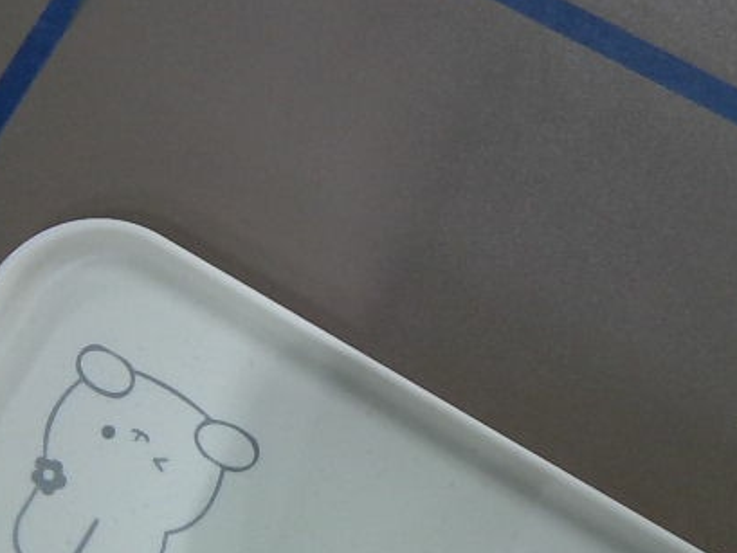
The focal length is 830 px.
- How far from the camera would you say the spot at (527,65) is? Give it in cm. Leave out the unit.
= 25.4
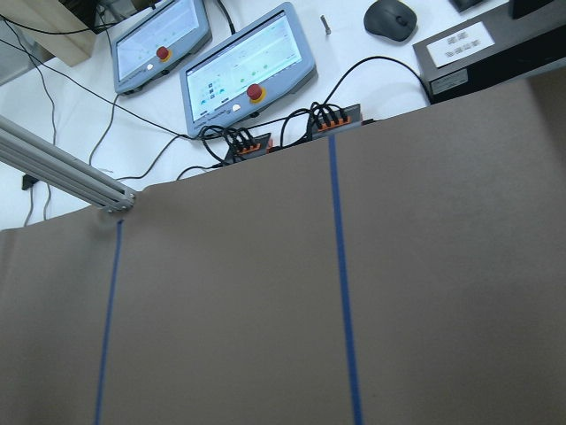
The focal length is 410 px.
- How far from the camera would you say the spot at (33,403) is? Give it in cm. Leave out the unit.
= 73.6
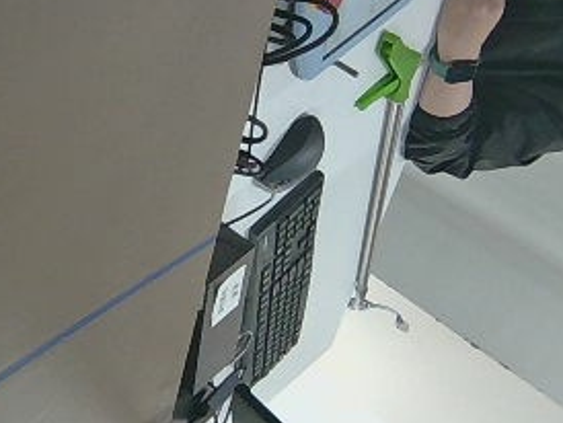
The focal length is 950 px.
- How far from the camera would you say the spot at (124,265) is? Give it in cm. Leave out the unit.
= 76.1
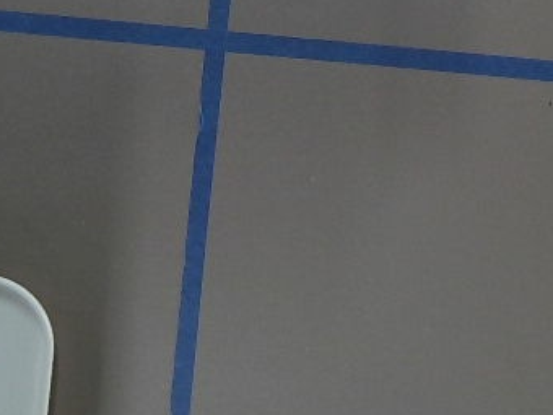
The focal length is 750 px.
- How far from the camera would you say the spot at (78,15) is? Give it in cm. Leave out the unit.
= 36.1
